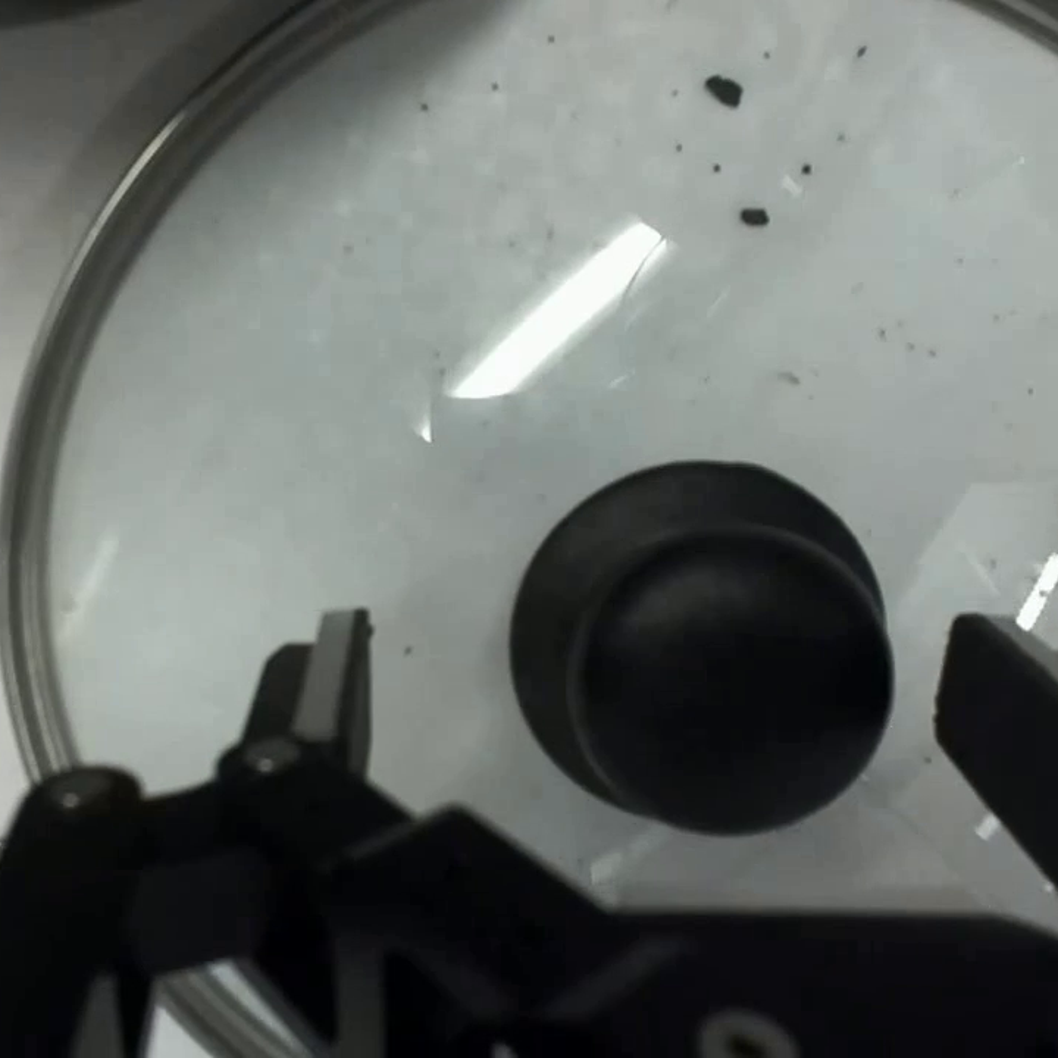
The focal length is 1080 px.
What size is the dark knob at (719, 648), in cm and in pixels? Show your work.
Real size: about 6.6 cm
Edge pixels: (510, 648), (889, 648)
Size in pixels = 889 - 510 = 379 px
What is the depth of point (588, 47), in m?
0.199
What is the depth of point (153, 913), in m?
0.109
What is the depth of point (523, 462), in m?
0.211
